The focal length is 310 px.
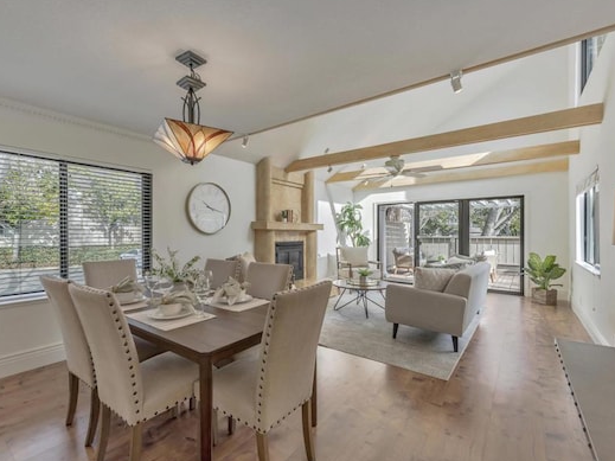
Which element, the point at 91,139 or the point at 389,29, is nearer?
the point at 389,29

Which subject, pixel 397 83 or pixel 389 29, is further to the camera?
pixel 397 83

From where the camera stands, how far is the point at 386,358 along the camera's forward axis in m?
3.05

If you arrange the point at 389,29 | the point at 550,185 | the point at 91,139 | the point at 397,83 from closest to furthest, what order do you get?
the point at 389,29 < the point at 397,83 < the point at 91,139 < the point at 550,185

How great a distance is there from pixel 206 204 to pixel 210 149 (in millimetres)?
2255

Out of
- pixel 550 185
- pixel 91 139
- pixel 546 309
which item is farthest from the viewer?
pixel 550 185

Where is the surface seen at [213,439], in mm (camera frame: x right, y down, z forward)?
(-570, 1259, 1814)

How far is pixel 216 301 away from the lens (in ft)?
7.13

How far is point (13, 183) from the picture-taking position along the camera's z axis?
2.64m

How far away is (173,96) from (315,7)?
1.62 meters

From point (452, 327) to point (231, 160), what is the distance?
371cm

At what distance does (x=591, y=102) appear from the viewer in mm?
3949

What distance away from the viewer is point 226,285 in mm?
2153

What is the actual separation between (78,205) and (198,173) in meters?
1.52

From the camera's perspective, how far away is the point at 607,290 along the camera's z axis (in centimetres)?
322

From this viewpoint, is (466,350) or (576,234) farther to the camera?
(576,234)

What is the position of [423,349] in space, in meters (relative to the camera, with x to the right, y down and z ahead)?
(1.19, 1.23, 3.28)

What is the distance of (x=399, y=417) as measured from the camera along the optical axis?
6.92ft

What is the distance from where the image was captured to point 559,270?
532cm

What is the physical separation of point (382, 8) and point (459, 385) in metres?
2.71

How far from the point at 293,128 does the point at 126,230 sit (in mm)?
2763

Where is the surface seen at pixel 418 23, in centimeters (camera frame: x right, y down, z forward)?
(64, -120, 186)

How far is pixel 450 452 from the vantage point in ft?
5.89
